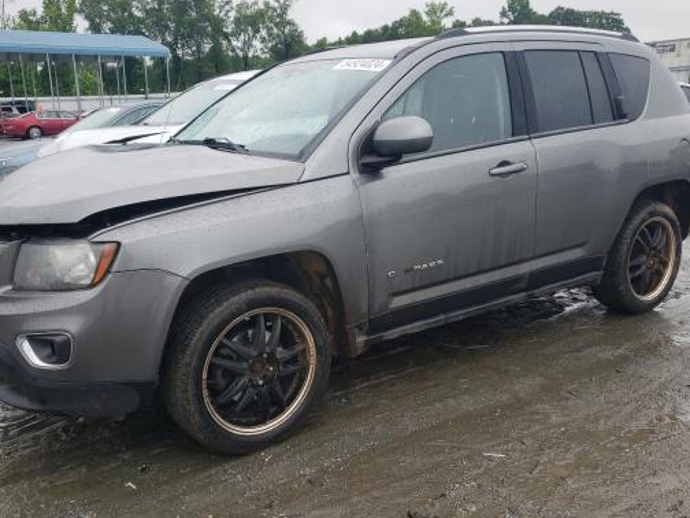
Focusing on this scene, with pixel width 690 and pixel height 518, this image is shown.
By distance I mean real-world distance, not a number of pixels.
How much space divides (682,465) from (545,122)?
2.13m

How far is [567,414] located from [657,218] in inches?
81.0

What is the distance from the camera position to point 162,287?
293 cm

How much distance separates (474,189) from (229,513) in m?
2.13

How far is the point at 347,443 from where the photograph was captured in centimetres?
344

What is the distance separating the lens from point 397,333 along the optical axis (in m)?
3.83

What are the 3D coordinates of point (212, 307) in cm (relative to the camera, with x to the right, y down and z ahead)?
(-58, 21, 311)

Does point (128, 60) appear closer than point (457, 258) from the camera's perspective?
No

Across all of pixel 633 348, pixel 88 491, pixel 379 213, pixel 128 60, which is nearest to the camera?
pixel 88 491

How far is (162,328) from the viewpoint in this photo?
117 inches

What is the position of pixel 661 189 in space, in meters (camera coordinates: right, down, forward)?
(2.27, -0.49, 5.18)

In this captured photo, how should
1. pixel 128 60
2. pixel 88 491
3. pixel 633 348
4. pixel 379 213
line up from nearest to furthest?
pixel 88 491 < pixel 379 213 < pixel 633 348 < pixel 128 60

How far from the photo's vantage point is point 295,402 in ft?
11.3

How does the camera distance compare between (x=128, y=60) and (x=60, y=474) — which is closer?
(x=60, y=474)

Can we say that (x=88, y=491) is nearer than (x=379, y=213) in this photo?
Yes

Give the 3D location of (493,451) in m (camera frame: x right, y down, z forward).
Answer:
(0.70, 0.90, 3.34)

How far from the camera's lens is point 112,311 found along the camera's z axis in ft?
9.37

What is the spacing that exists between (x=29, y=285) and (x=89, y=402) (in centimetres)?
54

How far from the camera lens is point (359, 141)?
3.56m

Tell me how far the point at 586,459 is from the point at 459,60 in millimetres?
2238

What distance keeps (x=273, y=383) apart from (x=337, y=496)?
638mm

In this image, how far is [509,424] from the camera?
3612 mm

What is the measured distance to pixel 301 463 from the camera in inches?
128
